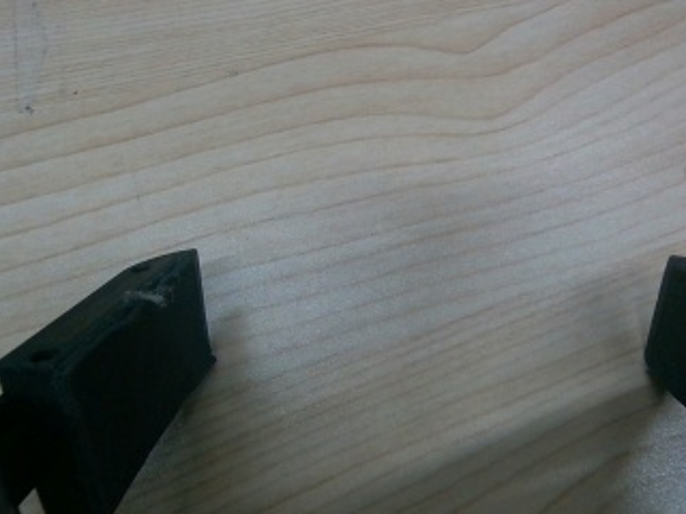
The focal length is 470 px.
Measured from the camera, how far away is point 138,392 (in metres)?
0.069

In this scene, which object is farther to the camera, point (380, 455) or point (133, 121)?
point (133, 121)

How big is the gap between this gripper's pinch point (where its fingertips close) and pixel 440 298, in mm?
12

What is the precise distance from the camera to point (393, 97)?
0.123 metres

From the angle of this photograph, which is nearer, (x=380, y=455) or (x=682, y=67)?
(x=380, y=455)

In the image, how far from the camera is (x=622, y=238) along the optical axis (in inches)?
4.02

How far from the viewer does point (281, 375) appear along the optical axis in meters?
0.095

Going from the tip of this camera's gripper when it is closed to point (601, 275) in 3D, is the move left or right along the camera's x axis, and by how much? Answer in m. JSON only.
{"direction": "right", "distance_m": 0.038}

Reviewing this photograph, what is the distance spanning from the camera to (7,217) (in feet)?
0.376

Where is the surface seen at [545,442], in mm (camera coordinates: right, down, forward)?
(39, 36, 86)

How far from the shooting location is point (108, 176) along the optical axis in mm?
118

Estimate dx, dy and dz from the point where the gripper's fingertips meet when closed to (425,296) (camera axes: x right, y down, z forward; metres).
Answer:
(-0.002, 0.002, -0.011)

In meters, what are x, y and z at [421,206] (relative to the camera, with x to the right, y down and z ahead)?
(0.019, -0.012, 0.109)

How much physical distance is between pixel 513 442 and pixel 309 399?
4.0 centimetres

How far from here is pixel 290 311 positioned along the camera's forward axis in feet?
0.329

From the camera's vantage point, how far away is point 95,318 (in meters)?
0.066

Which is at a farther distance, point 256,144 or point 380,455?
point 256,144

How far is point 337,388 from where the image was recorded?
0.093 metres

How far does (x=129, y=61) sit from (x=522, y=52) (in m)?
0.110

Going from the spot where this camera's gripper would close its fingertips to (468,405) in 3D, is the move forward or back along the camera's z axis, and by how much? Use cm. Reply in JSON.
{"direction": "back", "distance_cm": 2.1}

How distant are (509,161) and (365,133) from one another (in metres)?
0.037

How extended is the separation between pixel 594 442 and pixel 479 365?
26 millimetres

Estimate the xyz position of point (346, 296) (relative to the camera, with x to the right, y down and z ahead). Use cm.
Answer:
(0.1, 0.9, 10.1)

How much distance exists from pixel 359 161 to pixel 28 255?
7.8cm

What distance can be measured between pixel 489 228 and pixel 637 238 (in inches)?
1.36
